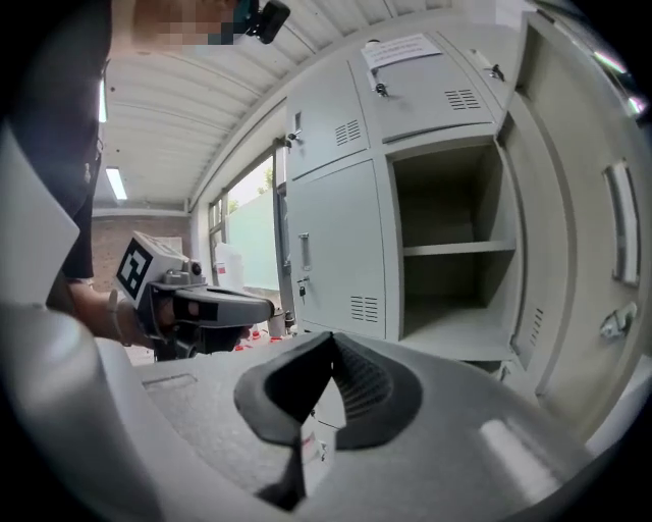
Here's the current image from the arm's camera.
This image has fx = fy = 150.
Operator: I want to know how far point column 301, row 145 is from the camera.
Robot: 41.2 cm
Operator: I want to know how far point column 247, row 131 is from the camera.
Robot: 126.0 cm
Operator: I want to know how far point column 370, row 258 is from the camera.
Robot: 33.1 cm
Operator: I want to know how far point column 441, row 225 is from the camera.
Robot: 51.8 cm
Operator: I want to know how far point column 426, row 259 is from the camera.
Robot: 57.8 cm
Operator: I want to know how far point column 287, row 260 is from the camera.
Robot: 154.6 cm
